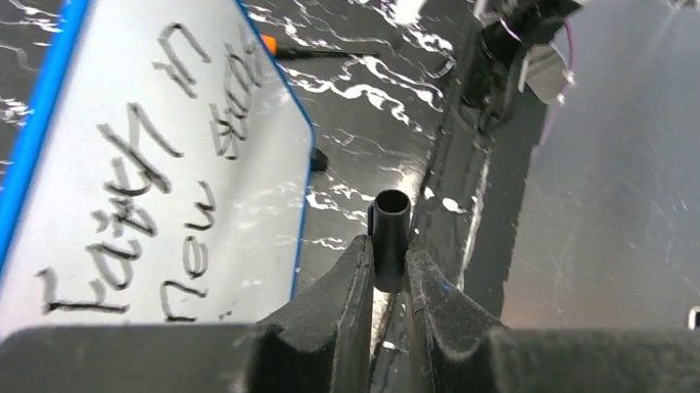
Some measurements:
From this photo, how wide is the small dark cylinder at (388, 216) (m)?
0.011 metres, roughly.
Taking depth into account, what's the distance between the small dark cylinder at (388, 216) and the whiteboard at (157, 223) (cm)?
It's about 13.6 centimetres.
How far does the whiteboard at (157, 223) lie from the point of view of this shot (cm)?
20.8 centimetres or so.
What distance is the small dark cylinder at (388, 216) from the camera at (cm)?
I'd say 12.9 centimetres.
